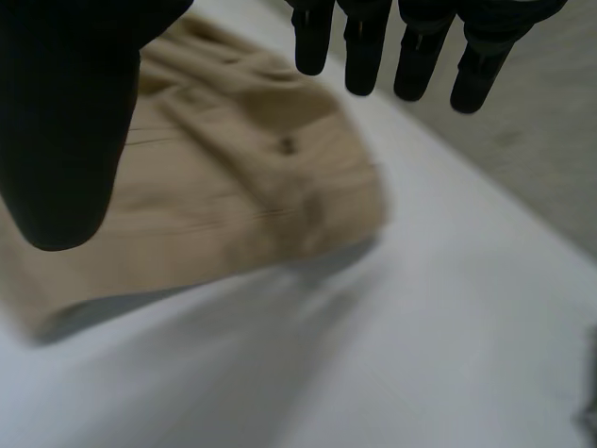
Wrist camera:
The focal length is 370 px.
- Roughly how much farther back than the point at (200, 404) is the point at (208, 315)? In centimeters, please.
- about 3.7 cm
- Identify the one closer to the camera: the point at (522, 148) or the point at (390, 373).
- the point at (390, 373)
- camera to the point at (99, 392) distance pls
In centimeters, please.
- about 19.5 cm
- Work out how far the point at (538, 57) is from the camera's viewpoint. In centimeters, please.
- about 56.3 cm
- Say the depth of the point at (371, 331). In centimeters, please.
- about 28.6 cm
